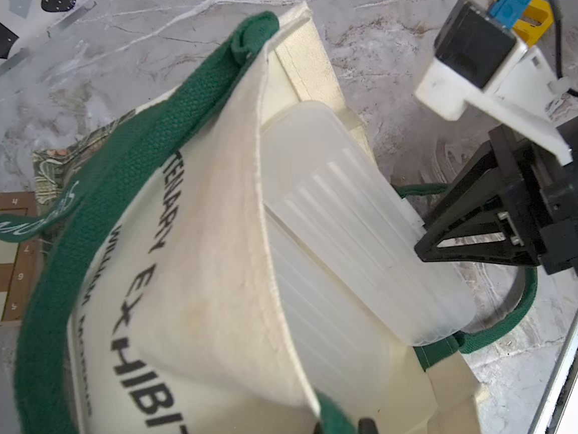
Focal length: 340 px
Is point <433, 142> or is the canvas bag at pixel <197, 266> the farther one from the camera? My answer is point <433, 142>.
